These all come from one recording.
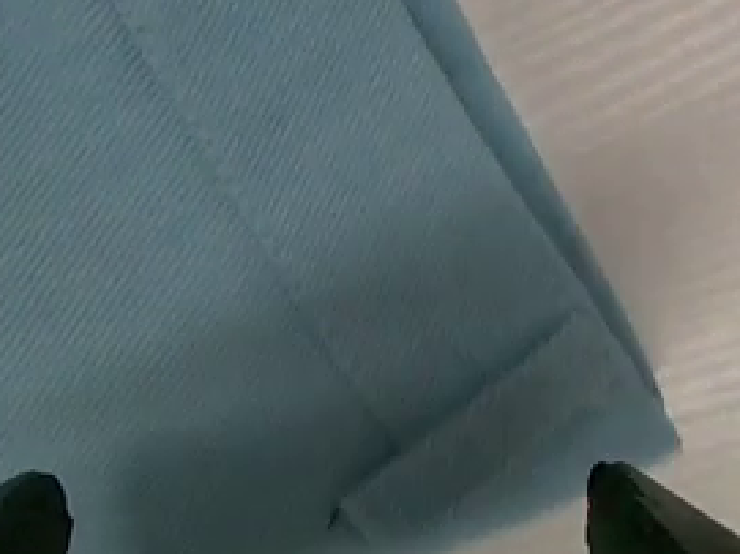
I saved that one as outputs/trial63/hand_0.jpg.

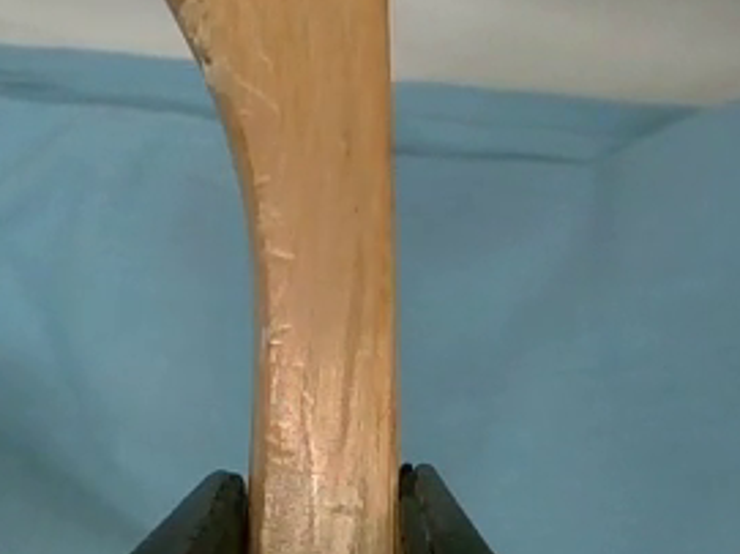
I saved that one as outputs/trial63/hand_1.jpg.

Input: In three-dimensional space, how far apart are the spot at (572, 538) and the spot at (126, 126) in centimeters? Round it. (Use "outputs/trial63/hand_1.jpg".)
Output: 22
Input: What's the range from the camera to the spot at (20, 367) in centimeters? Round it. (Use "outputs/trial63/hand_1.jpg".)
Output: 39
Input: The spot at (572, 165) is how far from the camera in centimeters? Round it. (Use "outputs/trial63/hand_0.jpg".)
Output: 20
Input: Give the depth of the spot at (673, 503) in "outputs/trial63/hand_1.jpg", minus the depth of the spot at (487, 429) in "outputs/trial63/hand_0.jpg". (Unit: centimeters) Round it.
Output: 10
